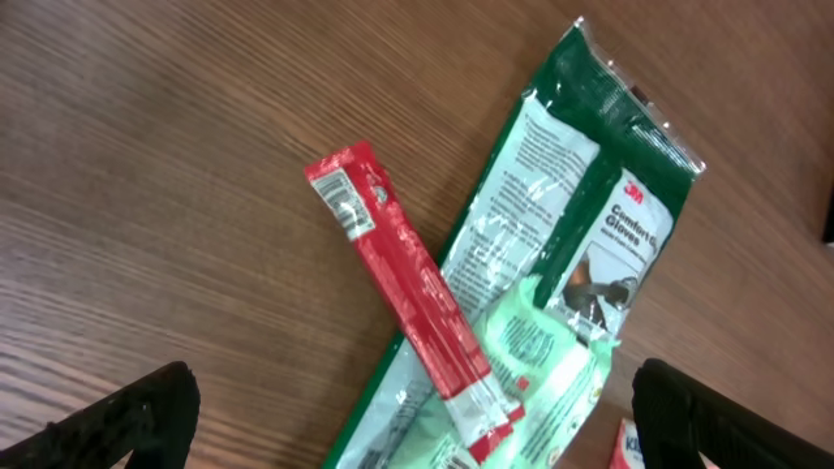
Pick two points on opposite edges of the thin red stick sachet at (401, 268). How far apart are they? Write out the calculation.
Actual size ≈ 15.2 cm
Opposite edges: (333, 153), (502, 438)
Size in pixels = √((502 − 333)² + (438 − 153)²) = 331 px
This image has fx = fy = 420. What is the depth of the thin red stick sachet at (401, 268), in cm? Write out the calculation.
Distance from the camera = focal length × actual size ÷ size in pixels = 420 × 15.2 ÷ 331 = 19.3 cm
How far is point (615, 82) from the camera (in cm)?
23.5
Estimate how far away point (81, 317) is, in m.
0.166
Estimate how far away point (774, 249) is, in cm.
32.3
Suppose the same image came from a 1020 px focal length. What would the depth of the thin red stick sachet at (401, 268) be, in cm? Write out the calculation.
Distance from the camera = focal length × actual size ÷ size in pixels = 1020 × 15.2 ÷ 331 = 46.8 cm
